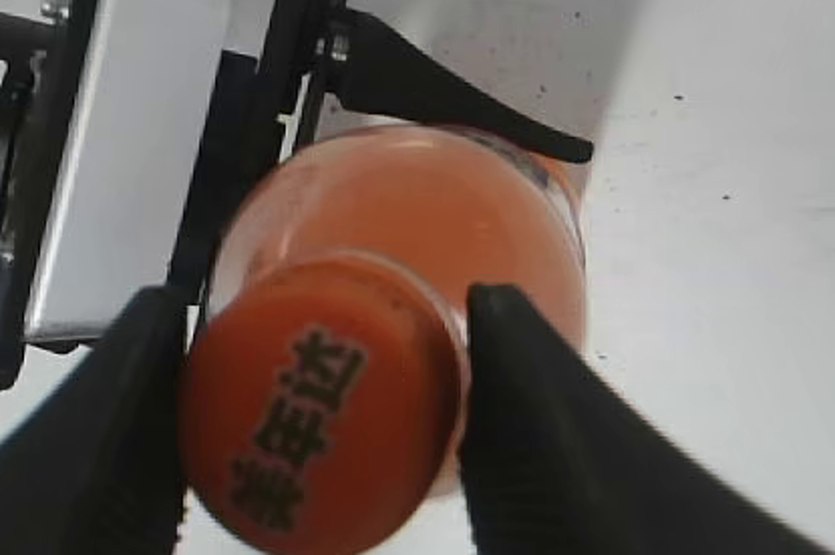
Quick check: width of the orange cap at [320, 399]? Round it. Approx. 3 cm.
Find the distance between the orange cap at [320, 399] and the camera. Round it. Approx. 10 cm.
